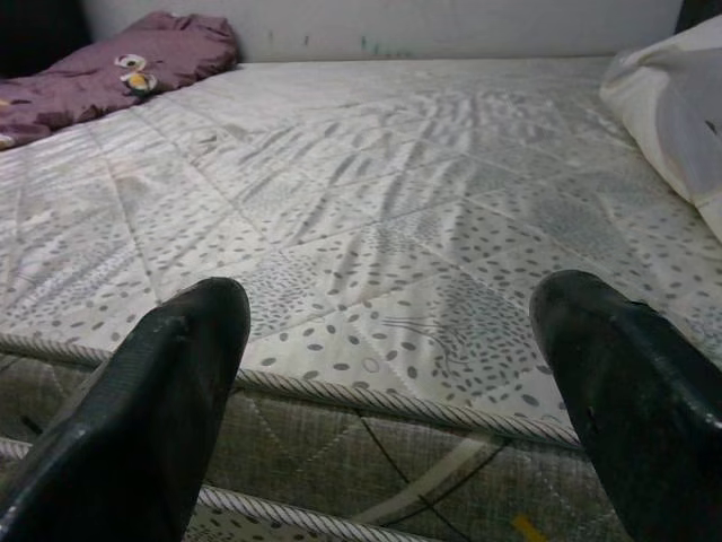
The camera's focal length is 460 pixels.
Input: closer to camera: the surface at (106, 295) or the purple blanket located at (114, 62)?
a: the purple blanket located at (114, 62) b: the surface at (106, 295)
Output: b
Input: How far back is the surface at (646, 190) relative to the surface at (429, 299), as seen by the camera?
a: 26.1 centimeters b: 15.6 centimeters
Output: b
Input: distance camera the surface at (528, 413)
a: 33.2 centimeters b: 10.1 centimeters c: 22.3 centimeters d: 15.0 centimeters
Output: c
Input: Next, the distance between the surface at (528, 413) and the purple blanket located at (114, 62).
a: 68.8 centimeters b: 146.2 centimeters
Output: b
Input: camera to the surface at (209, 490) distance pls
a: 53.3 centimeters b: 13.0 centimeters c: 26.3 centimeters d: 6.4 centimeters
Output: c
